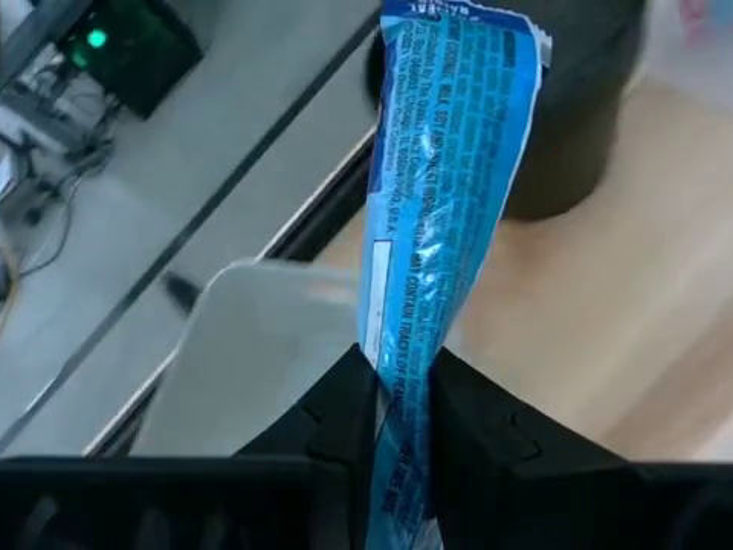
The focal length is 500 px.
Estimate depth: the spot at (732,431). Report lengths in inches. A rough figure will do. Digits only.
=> 8
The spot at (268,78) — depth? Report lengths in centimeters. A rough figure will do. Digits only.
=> 217
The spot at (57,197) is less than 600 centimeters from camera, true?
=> yes
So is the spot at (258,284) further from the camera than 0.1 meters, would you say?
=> yes
